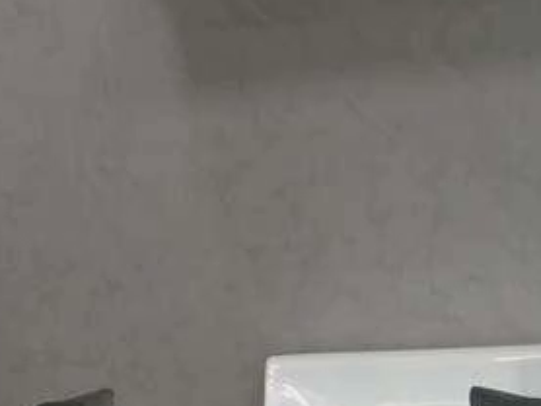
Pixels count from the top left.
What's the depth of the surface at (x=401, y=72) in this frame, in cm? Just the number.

64.4

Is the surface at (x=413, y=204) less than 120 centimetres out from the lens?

Yep.

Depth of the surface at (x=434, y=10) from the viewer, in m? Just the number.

0.633

